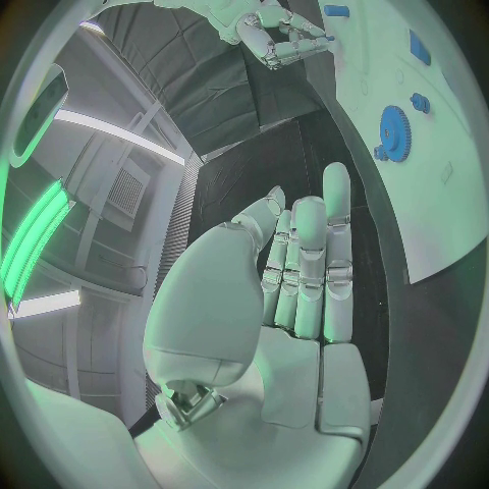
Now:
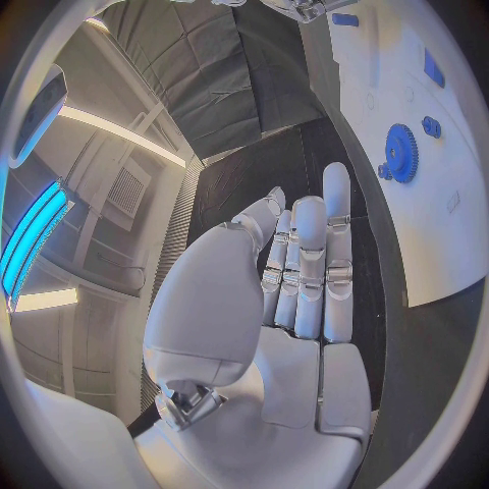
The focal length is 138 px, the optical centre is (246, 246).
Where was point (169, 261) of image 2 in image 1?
[171, 259]
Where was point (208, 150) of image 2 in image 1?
[207, 146]
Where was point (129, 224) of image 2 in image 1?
[130, 224]
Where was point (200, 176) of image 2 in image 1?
[199, 173]
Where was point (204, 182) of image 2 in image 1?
[203, 179]
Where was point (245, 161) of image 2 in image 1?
[243, 155]
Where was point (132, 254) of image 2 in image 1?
[134, 254]
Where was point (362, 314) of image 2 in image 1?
[364, 302]
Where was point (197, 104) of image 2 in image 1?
[194, 101]
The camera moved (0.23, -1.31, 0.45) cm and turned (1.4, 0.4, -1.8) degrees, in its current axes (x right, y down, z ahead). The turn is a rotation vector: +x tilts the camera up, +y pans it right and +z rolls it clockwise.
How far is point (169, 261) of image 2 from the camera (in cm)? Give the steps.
Match in image 1: (171, 259)
Lens distortion: too large to triangulate
Estimated depth ≈ 123.0 cm
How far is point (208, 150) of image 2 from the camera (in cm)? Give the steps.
Match in image 1: (207, 146)
Lens distortion: too large to triangulate
Estimated depth ≈ 128.3 cm
